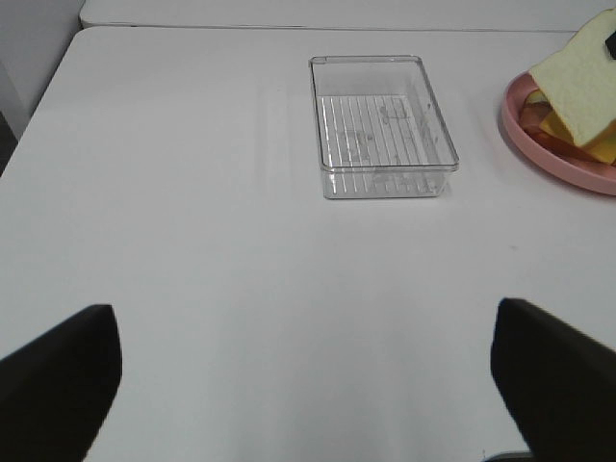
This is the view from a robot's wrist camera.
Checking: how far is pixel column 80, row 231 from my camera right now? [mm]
Roughly 446 mm.
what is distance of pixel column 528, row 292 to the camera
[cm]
Roughly 42.1 cm from the viewpoint.
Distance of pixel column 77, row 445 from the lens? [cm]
Looks like 10.0 cm.
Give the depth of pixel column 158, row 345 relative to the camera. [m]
0.376 m from the camera.
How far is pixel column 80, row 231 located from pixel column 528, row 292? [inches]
About 16.2 in.
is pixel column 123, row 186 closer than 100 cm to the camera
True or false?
True
